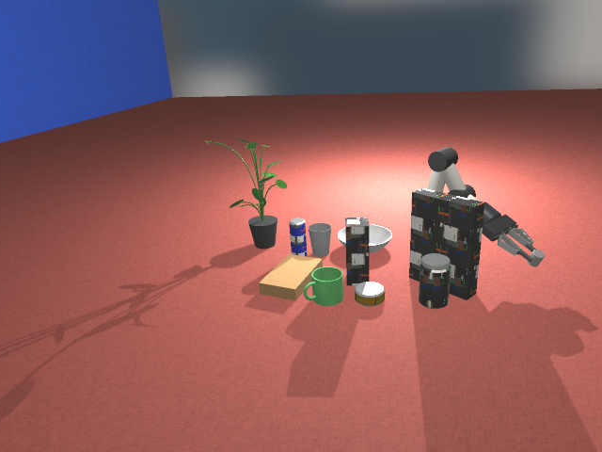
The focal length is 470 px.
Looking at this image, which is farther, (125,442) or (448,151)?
(448,151)

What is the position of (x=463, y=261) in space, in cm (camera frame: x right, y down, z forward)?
(43.8, 9.5, 126.5)

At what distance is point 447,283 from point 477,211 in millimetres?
204

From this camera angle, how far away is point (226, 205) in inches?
84.50

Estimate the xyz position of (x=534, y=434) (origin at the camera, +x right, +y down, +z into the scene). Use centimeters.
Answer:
(43.1, 38.4, 86.1)

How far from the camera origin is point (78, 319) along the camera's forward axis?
1.323 meters

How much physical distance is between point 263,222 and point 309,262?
0.273 meters

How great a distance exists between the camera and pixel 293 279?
1388 millimetres

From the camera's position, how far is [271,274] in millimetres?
1423

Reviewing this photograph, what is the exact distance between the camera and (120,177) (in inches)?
106.33

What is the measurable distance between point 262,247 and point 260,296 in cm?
32.9

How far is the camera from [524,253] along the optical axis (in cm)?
131.3

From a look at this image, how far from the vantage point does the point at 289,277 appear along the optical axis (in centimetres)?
140.0

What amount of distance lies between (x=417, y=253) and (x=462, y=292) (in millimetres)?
168

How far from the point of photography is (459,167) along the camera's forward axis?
2.517 meters

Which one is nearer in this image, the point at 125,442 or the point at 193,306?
the point at 125,442

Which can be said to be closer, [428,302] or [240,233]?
[428,302]
